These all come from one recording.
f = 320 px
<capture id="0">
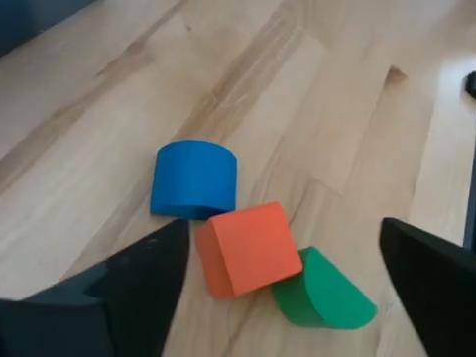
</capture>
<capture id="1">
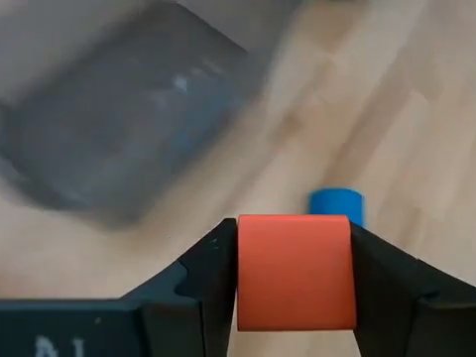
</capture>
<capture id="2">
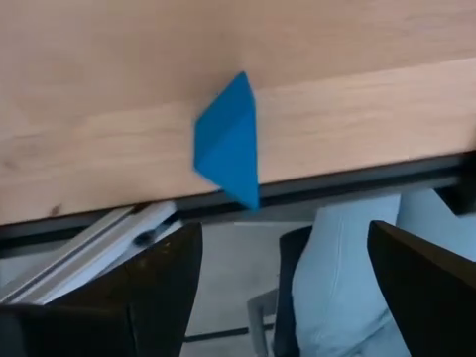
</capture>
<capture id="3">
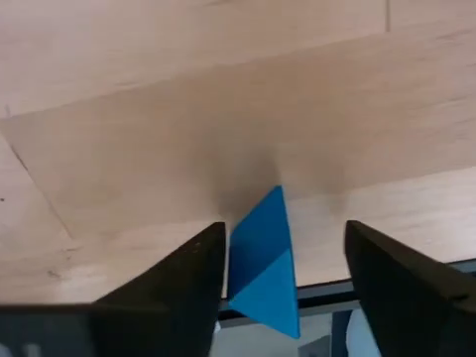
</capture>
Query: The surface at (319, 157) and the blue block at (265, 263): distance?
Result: roughly 36 millimetres
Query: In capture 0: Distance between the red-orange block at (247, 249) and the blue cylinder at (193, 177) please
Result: roughly 36 millimetres
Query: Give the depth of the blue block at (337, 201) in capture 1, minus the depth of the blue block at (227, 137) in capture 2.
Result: 104 millimetres
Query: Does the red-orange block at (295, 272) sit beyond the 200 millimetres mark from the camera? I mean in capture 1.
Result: no
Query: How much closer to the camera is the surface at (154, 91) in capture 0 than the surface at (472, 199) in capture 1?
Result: 78 millimetres
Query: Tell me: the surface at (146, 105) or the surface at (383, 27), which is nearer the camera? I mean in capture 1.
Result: the surface at (146, 105)
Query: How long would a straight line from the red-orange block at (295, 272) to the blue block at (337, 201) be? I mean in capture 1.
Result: roughly 131 millimetres
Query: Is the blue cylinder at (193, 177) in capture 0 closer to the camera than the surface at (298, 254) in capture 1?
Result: no
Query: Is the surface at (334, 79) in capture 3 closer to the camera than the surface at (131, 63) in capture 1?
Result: yes
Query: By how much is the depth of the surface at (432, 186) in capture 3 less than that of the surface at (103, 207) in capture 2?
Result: 44 millimetres
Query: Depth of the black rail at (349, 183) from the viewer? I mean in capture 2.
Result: roughly 151 millimetres
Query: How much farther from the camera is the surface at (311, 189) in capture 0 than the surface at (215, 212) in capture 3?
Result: 63 millimetres
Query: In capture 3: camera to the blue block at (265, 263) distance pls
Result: roughly 89 millimetres
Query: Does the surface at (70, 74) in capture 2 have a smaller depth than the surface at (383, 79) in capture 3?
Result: no
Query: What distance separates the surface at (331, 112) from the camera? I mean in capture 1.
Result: roughly 254 millimetres
